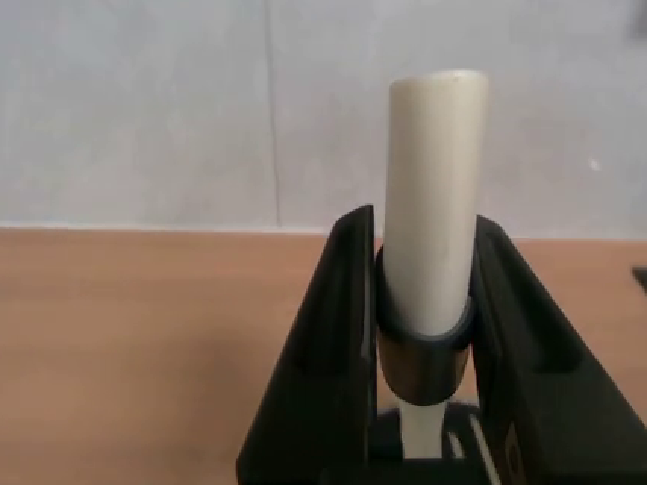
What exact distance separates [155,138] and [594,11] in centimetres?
57.9

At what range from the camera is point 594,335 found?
58.4cm

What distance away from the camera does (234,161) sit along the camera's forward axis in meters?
0.698

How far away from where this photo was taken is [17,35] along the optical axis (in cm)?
60.2

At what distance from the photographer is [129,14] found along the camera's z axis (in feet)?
1.921

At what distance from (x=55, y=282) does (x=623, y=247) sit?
0.811m

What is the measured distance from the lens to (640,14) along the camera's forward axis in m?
0.570

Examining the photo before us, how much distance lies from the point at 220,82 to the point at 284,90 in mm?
78

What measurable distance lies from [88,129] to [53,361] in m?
0.302

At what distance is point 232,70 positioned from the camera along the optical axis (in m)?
0.622

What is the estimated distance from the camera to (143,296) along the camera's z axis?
1.998 feet

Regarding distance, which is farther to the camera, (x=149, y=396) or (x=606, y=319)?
(x=606, y=319)

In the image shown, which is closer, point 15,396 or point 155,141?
point 15,396

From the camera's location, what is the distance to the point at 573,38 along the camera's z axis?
590 mm

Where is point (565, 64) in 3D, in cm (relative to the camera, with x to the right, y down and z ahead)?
(31.4, -23.2, 60.9)

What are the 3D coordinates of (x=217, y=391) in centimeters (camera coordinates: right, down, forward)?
(-10.4, 14.9, 50.3)

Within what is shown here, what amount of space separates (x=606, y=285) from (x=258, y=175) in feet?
1.714

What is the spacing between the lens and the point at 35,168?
706 millimetres

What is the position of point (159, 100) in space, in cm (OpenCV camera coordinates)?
(-20.2, -17.7, 64.6)

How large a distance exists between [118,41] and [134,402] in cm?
40.6

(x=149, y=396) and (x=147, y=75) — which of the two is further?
(x=147, y=75)
